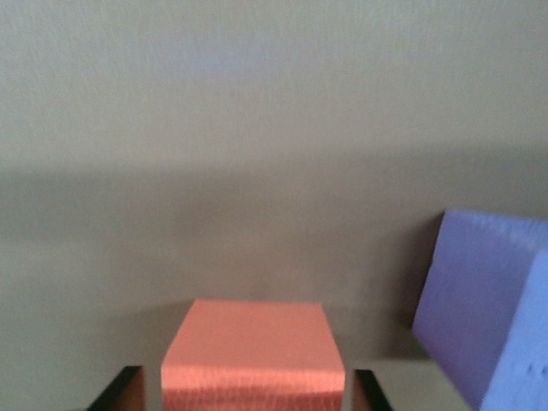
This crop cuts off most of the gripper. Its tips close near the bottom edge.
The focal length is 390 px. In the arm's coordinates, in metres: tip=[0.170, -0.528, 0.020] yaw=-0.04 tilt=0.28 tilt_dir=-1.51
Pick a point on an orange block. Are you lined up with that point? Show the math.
Orange block: at (249, 401)
Spot straight below the gripper: (248, 391)
Gap right in the picture: about 0.003 m
Gap up in the picture: about 0.027 m (as if seen from straight overhead; perspective puts the point's pixel below the landing spot)
Picture right, in the arm's axes = (cos(yaw), sin(yaw)) = (cos(-0.04), sin(-0.04)) = (0.999, -0.040)
Picture up, in the arm's axes = (-sin(yaw), cos(yaw)) = (0.040, 0.999)
Move = gap right * picture right + gap up * picture up = 0.003 * (0.999, -0.040) + 0.027 * (0.040, 0.999) = (0.004, 0.027) m
New position = tip + move = (0.170, -0.528) + (0.004, 0.027) = (0.174, -0.501) m
Length of the move = sqrt(0.004^2 + 0.027^2) = 0.027 m
Lined up (within 0.02 m)? 0.027 >= 0.02, so no
